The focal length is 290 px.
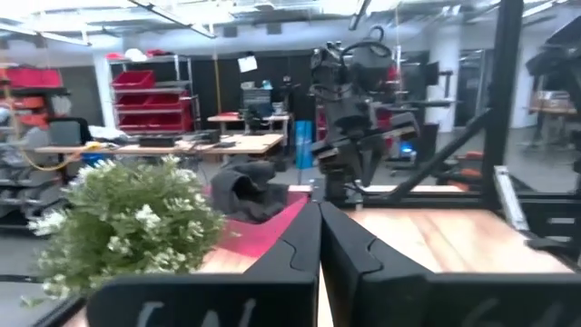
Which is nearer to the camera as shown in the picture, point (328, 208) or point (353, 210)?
point (328, 208)

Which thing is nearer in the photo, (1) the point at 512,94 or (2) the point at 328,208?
(2) the point at 328,208

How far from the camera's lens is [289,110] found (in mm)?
4851

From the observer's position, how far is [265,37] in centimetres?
487.1

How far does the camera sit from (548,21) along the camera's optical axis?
4282 millimetres

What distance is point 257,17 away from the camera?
4.83 meters

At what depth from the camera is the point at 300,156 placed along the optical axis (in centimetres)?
440.8

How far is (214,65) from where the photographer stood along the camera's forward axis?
4.85m

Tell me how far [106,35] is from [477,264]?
584.6cm

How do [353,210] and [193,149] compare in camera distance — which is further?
[193,149]

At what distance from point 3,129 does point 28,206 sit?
2.101 ft

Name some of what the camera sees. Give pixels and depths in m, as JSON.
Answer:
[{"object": "dark hat", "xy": [243, 185], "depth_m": 0.604}]

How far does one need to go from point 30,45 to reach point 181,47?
2062mm

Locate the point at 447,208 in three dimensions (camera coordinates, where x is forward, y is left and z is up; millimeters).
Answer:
(719, -379, -104)

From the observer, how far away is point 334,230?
82 mm

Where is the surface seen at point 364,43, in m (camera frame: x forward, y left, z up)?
(0.505, -0.123, 0.212)

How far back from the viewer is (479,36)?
169.59 inches

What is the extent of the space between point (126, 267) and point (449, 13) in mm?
5336
